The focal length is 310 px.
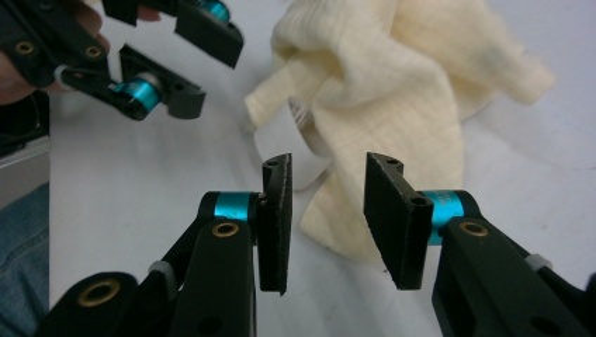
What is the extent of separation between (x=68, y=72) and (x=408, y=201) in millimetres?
149

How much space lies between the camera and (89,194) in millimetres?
197

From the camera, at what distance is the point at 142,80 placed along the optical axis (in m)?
0.139

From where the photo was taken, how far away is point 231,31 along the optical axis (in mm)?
166

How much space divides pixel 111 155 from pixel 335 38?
0.172m

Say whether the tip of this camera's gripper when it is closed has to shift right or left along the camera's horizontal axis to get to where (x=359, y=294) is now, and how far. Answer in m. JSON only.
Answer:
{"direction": "right", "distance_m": 0.019}

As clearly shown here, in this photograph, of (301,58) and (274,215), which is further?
(301,58)

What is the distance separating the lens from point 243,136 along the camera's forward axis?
0.680ft

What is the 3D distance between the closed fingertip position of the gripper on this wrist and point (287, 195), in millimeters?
27

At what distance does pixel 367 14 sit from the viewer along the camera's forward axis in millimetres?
149

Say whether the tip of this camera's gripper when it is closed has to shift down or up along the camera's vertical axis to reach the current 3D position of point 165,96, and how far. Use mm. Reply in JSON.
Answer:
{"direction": "up", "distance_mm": 41}

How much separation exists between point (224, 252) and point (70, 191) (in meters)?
0.193

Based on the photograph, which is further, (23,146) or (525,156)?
(23,146)

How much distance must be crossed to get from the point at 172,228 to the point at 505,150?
0.194m

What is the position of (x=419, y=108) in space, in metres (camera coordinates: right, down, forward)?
(0.062, -0.030, 0.155)

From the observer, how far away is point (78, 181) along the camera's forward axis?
0.670 feet

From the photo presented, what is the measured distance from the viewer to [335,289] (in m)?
0.141

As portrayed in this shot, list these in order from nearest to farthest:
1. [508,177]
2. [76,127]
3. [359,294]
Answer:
[359,294] → [508,177] → [76,127]

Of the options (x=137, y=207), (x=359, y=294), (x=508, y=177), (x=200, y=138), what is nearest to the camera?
(x=359, y=294)

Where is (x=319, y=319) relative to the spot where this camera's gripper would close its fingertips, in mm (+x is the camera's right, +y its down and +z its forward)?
(1, 60, 22)

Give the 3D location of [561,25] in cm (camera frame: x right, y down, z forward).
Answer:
(20.0, -10.8, 23.0)

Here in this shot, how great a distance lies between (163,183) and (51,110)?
6.04 inches

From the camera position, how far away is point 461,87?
0.186 m

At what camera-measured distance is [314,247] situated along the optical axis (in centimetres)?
15.4

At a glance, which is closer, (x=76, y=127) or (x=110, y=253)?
(x=110, y=253)

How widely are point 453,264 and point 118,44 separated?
14.11 inches

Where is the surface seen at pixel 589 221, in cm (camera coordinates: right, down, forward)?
(13.8, 2.5, 14.3)
